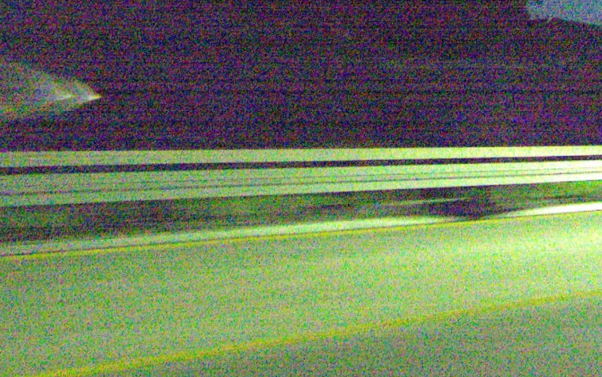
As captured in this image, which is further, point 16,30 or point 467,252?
point 16,30

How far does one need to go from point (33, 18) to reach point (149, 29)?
35.5 ft

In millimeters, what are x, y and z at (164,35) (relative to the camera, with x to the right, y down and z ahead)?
(-14064, -15392, 75701)

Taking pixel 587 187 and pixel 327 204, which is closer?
pixel 327 204

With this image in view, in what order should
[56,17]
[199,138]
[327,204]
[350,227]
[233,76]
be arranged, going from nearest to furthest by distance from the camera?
[350,227], [327,204], [199,138], [233,76], [56,17]

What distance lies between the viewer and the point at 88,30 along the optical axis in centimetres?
7217

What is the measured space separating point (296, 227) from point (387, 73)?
6997cm

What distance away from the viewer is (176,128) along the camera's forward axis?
184 ft

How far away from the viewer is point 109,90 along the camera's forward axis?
5917 centimetres

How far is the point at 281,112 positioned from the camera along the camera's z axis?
209 ft

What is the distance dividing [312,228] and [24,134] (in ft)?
150

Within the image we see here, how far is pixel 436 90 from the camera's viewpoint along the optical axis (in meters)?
77.0

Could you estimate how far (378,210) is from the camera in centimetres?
993

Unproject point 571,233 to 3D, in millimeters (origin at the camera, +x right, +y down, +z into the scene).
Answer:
(3341, 548, 8561)

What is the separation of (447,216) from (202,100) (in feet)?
174

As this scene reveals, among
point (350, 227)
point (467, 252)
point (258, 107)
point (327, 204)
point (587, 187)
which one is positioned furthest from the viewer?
point (258, 107)

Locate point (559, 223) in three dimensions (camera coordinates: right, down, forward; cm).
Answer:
(346, 46, 927)

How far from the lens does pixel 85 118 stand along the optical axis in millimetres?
52847

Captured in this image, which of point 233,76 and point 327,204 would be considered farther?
point 233,76

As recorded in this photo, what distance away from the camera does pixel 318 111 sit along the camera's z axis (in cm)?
6602

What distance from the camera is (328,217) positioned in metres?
9.23

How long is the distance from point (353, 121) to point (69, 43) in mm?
25901

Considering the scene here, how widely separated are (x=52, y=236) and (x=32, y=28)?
66838 mm
